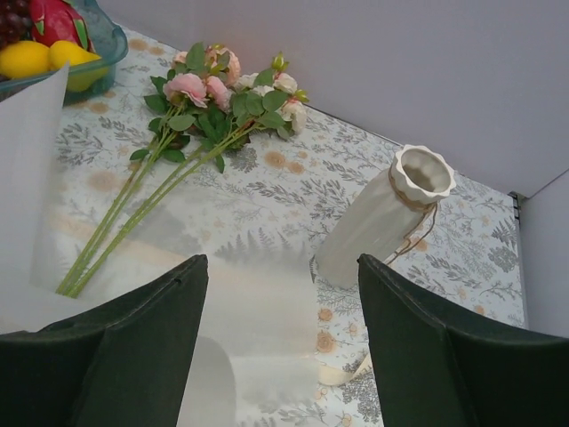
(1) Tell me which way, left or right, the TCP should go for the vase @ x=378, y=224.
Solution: Right
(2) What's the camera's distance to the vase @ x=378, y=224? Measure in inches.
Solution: Roughly 15.6in
